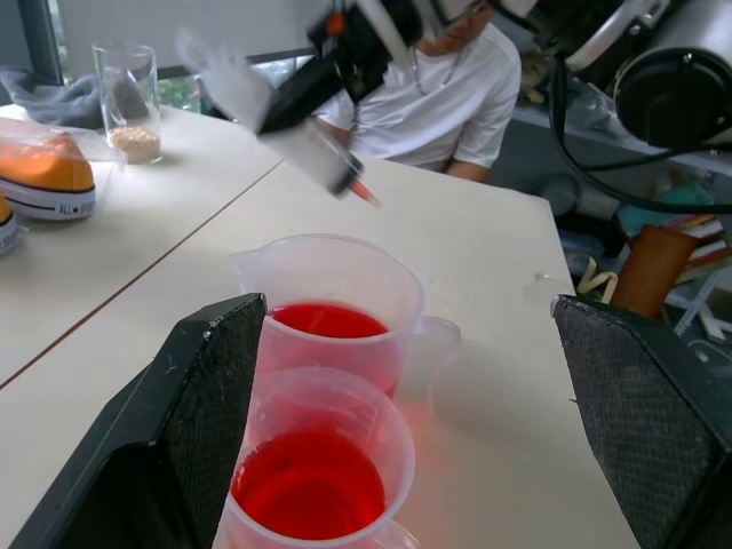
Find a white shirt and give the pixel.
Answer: column 456, row 80
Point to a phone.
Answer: Phone not visible.
